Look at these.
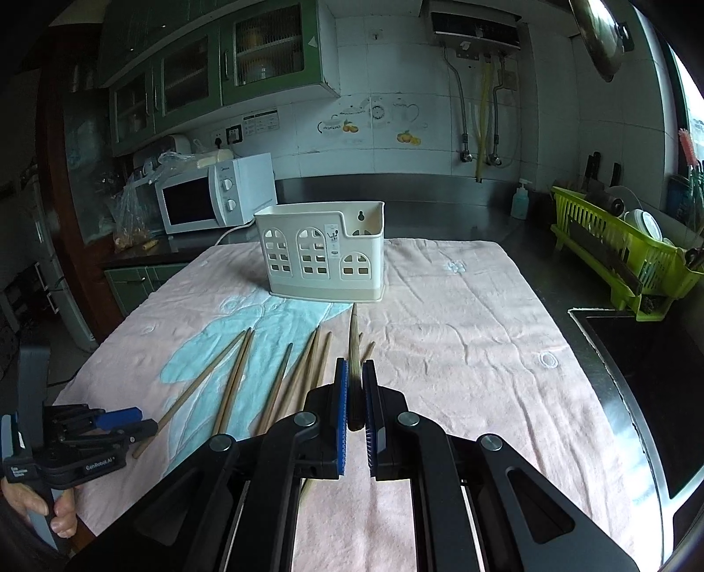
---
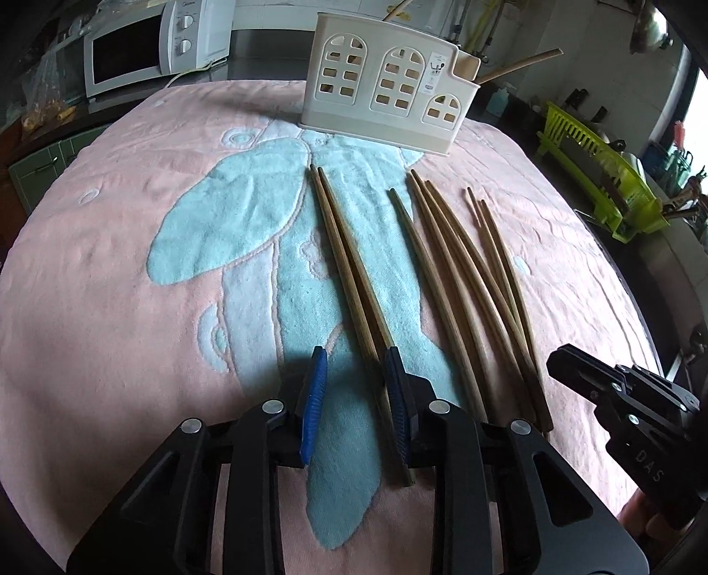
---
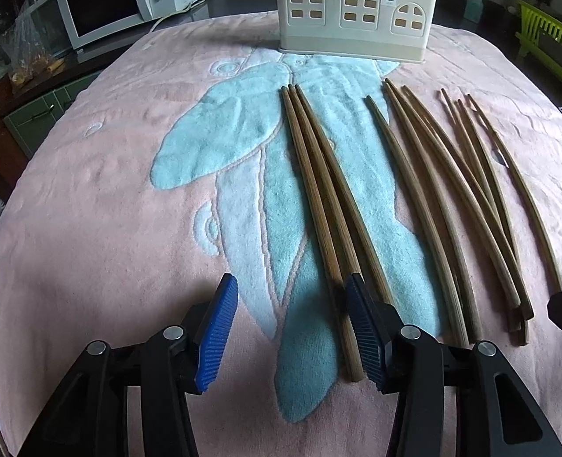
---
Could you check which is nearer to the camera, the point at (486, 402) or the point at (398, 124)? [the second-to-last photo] the point at (486, 402)
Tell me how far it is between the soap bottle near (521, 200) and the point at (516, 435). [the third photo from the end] 95.7 cm
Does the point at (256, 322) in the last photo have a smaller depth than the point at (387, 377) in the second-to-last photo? no
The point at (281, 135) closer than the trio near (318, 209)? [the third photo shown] no
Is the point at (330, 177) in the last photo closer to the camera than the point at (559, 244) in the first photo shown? yes
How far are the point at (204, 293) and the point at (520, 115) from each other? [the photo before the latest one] 118.5 cm
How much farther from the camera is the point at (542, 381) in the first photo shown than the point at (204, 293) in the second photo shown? 11.8 cm
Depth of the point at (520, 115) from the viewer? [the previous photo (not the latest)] 77.7 cm
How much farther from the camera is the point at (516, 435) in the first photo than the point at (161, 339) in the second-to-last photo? 9.5 cm
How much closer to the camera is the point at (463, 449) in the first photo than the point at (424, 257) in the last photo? 7.0 cm
